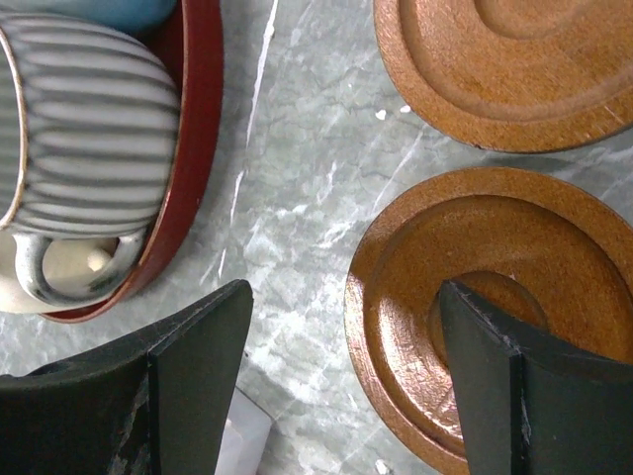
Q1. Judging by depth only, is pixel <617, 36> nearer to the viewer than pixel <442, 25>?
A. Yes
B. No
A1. A.

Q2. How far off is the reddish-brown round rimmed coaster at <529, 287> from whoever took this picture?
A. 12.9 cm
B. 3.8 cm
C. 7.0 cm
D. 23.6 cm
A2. A.

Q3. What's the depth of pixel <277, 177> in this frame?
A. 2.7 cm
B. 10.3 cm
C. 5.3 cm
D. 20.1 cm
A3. D.

